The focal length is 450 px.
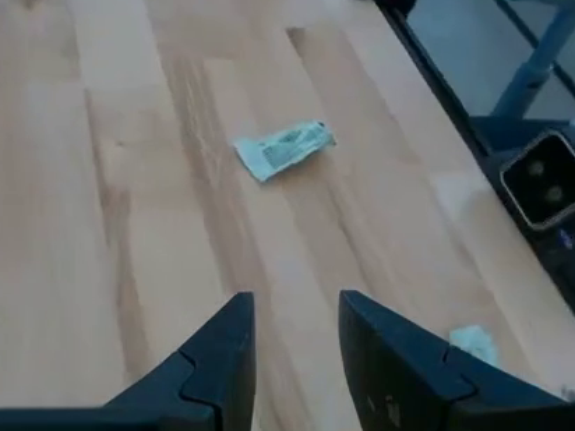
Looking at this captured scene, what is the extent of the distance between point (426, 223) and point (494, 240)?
4.2cm

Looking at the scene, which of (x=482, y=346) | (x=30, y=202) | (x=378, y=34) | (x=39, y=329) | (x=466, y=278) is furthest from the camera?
(x=378, y=34)

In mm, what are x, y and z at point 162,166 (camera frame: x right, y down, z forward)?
(-65, -25, 230)

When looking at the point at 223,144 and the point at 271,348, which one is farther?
the point at 223,144

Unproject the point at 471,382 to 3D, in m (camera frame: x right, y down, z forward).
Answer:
(0.025, 0.023, 0.064)

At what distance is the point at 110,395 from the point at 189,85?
6.98 inches

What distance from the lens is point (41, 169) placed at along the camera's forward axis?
21.1cm

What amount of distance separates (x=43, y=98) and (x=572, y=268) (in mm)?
305

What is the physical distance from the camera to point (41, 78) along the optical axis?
0.240 meters

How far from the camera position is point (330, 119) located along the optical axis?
0.926 ft

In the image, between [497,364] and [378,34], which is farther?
[378,34]

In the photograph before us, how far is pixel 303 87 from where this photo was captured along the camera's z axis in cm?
29.2

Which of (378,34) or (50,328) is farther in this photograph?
(378,34)

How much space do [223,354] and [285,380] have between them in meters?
0.126

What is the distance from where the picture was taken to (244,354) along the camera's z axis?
7.7 centimetres

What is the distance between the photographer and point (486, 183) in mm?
286

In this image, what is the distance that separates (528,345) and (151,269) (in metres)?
0.186

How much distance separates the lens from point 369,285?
0.224 meters

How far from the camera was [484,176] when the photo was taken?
29.0cm

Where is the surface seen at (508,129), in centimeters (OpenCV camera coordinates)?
(16.6, -6.5, 35.4)

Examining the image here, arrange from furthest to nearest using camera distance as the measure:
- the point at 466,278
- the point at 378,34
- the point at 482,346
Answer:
the point at 378,34, the point at 466,278, the point at 482,346

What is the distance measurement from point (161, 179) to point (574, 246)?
22.6cm

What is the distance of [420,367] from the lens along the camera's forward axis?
69 mm
